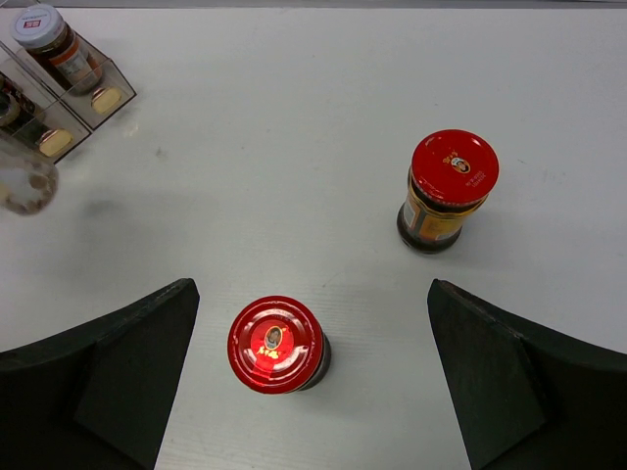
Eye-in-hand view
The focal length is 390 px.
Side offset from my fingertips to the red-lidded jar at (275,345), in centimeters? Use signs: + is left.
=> +2.3
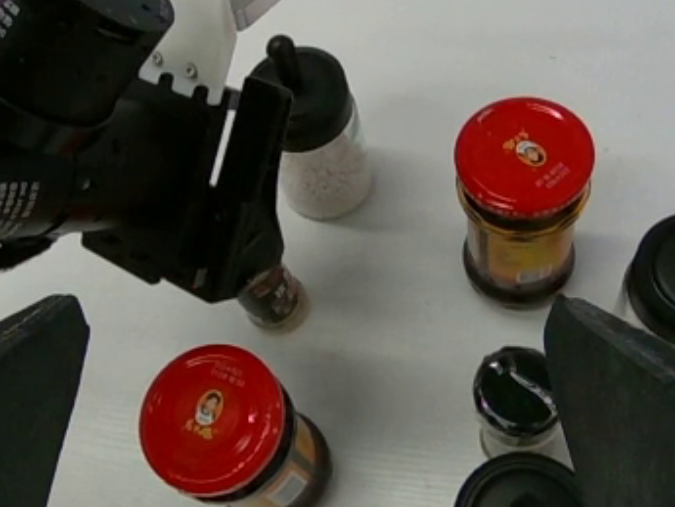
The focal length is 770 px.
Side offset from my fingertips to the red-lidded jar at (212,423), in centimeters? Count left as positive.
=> +4.3
